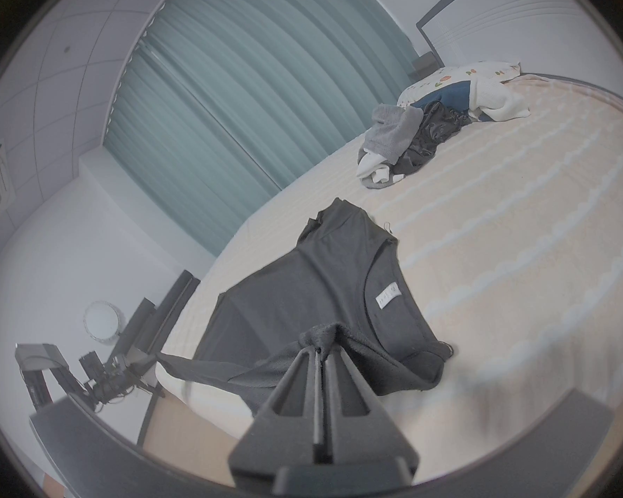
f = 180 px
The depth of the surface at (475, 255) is 15.5 cm.
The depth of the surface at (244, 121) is 141.1 cm.
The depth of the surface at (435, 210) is 23.8 cm.
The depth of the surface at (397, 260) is 22.9 cm.
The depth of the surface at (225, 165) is 171.4 cm.
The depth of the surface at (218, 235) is 235.2 cm.
